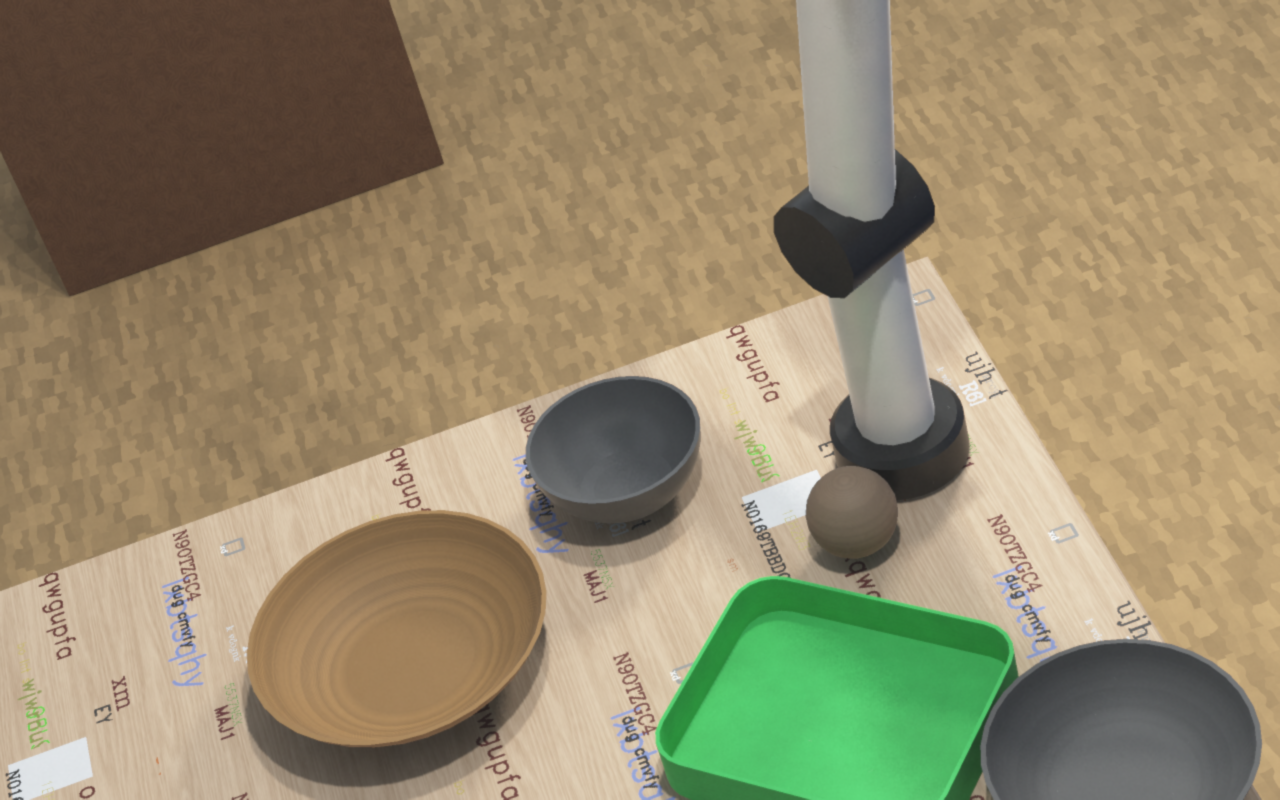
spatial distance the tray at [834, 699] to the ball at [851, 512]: 0.12 metres
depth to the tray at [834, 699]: 1.59 metres
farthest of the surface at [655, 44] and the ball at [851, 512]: the surface at [655, 44]
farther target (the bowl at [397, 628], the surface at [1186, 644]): the surface at [1186, 644]
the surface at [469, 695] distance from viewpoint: 1.65 metres
